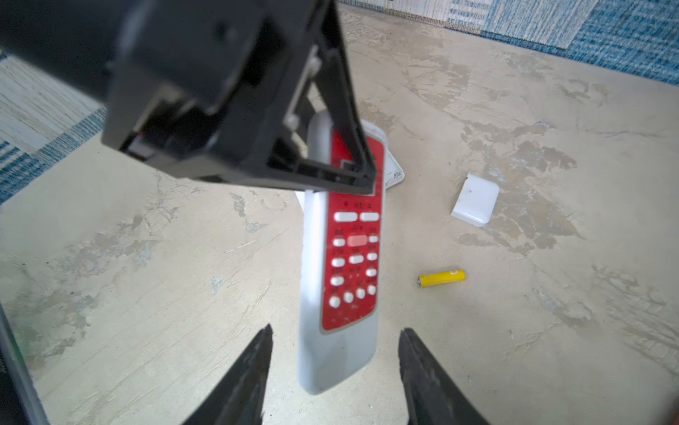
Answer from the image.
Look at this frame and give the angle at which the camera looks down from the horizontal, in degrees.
62
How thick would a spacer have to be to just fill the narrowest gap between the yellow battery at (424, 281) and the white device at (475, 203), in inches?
2.1
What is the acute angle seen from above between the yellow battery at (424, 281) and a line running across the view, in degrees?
7
